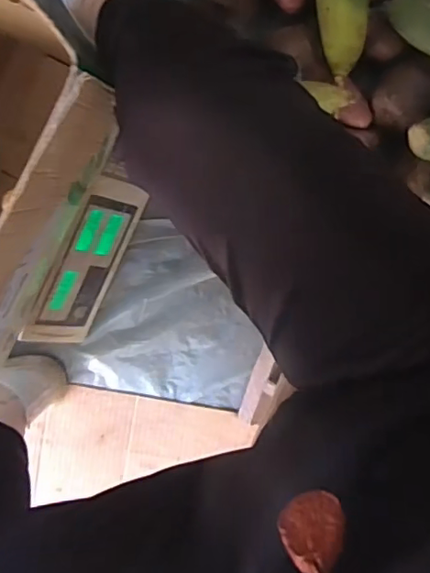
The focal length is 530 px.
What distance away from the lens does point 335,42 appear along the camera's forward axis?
1.827ft

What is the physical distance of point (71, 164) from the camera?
38.5 cm

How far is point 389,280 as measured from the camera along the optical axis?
37.7cm

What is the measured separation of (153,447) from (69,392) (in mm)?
143

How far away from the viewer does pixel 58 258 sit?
637mm

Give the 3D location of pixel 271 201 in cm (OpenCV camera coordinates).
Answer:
(3.9, -5.9, 35.7)

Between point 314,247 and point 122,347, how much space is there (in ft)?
1.469

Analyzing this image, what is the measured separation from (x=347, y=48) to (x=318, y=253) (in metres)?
0.310

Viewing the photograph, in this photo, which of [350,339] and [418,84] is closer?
[350,339]

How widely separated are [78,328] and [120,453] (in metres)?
0.197

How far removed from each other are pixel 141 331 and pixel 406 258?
45.3cm

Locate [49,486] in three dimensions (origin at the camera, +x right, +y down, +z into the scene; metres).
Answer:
(-0.243, 0.287, 0.820)

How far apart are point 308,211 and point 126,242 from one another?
38.0 cm

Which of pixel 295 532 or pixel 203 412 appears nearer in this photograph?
pixel 295 532

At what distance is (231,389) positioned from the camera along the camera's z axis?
2.579 ft

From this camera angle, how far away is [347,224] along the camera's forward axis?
0.371 m

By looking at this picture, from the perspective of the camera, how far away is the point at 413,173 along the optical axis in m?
0.630

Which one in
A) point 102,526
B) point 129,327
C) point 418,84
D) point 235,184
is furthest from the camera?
point 129,327

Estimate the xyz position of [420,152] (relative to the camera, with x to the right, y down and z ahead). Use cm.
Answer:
(21.9, -14.4, 55.8)

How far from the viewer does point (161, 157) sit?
1.057 ft

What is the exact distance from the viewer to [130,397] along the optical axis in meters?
0.785

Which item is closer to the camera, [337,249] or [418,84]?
[337,249]

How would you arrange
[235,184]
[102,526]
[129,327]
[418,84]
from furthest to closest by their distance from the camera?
1. [129,327]
2. [418,84]
3. [102,526]
4. [235,184]
